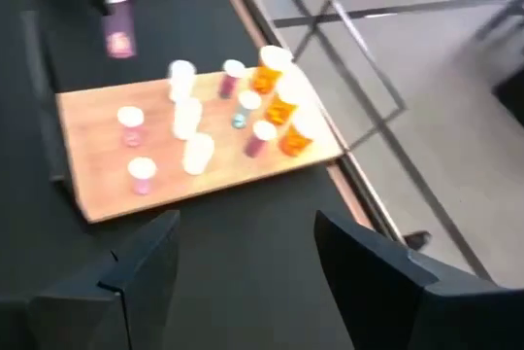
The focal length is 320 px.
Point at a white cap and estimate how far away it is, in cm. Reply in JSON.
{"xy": [142, 165], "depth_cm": 36.4}
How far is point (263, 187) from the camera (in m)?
0.505
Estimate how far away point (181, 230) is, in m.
0.448
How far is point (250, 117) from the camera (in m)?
0.504
